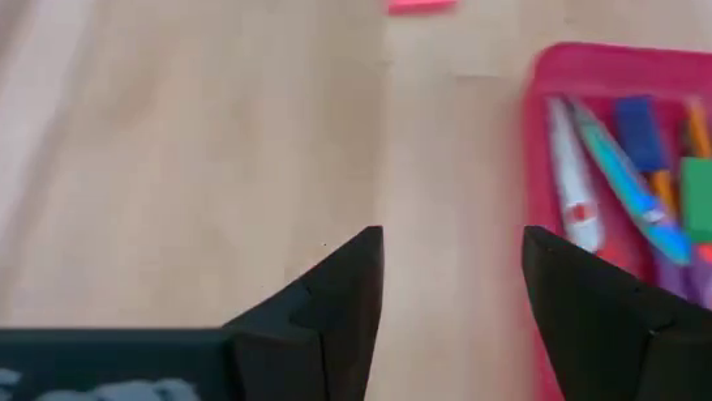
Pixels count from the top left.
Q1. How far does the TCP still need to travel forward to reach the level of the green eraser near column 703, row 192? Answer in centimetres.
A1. 12.1

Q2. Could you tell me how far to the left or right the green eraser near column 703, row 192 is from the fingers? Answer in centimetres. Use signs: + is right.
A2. 15.4

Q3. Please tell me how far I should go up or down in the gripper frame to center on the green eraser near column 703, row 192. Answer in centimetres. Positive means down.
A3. 3.9

